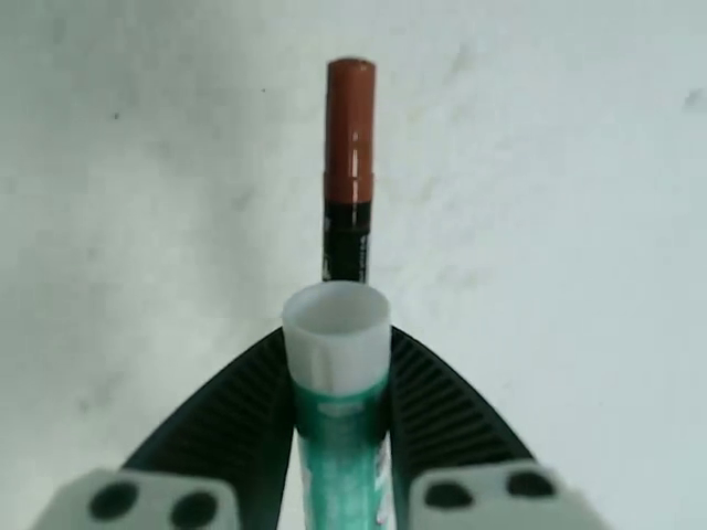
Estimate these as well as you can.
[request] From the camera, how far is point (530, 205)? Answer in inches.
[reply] 9.3 inches
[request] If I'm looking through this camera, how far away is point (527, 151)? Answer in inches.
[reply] 9.1 inches
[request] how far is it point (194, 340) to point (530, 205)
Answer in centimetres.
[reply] 16.2 centimetres
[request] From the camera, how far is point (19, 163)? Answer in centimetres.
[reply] 16.6 centimetres
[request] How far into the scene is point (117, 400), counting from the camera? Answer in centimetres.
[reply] 18.8 centimetres
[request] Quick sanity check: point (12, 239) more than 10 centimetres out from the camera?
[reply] yes
